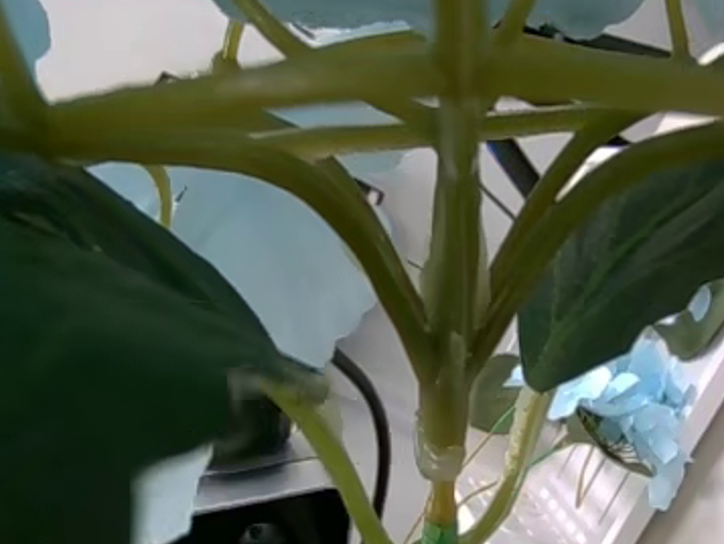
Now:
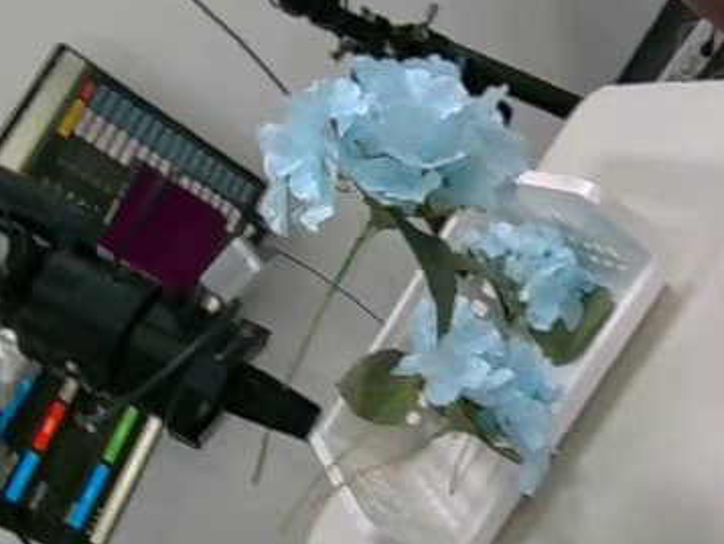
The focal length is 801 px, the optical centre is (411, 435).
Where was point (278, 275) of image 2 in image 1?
hidden
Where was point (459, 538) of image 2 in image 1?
out of view
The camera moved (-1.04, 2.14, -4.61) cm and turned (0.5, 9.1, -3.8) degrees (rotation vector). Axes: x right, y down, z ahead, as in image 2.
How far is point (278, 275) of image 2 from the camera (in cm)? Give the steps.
In image 1: hidden, so can't triangulate
Depth by eye: about 233.0 cm
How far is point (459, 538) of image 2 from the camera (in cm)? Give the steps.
In image 1: out of view, so can't triangulate
Depth by eye: about 78.7 cm
